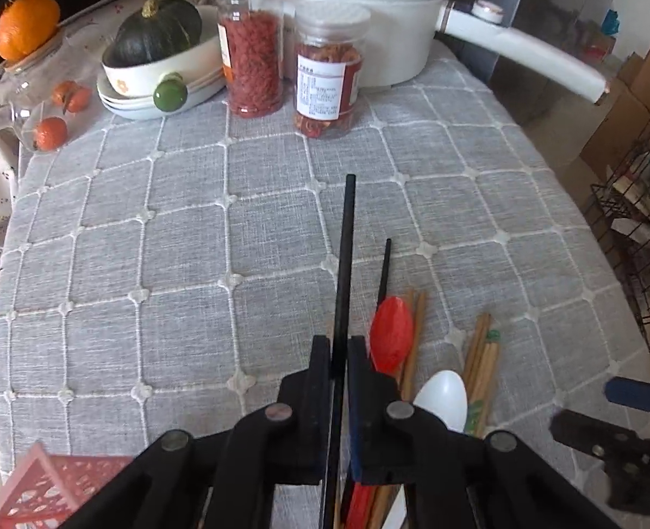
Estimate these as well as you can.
<question>Give me the range from the camera to the long handle @ <533, 54>. Roughly is fine. Use a full sentence.</question>
<answer>Relative to the camera, the long handle @ <533, 54> sits at a depth of 264mm.</answer>
<question>If you stretched a string from the green squash @ <162, 40> straight to the grey checked tablecloth @ <179, 247>, how long would it be? Roughly is fine. Use a full sentence.</question>
<answer>The distance from the green squash @ <162, 40> to the grey checked tablecloth @ <179, 247> is 226mm.</answer>
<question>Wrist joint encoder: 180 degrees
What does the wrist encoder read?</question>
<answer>180 degrees</answer>
<question>Please verify whether the lens is less than 600mm from pixel <417, 97>. Answer yes or no.</question>
<answer>yes</answer>
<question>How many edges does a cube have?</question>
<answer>Twelve edges</answer>
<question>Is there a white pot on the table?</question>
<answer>Yes, there is a white pot at the back of the table.</answer>
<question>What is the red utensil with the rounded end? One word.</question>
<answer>Spoon</answer>
<question>Which object has the greater depth, the grey checked tablecloth @ <179, 247> or pixel <117, 127>? Use a full sentence.</question>
<answer>Of the two, the grey checked tablecloth @ <179, 247> and pixel <117, 127>, the farther is pixel <117, 127>.</answer>
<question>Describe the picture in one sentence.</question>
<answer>A black gripper holds a dark stick above a table with a grey cloth, with utensils nearby and jars, bowls, a pot and produce toward the back.</answer>
